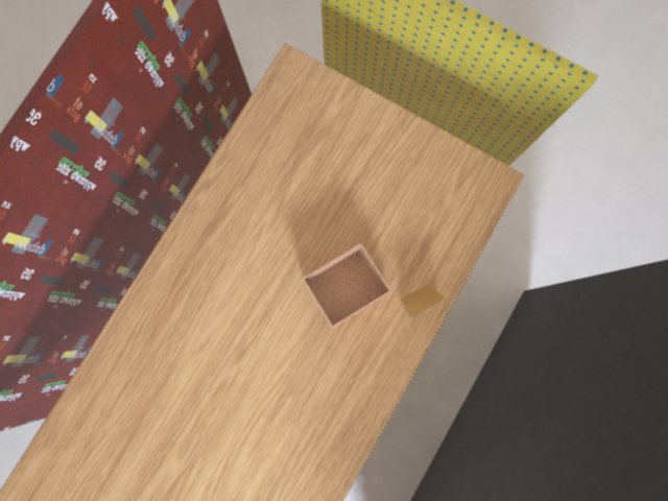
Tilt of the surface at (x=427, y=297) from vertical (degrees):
28
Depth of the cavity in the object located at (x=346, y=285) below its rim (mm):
55
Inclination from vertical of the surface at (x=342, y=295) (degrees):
90
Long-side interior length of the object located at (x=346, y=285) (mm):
116
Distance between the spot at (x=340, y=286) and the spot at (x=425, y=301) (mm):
157
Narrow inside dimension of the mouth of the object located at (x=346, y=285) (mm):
95
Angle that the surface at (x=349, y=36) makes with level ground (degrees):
90
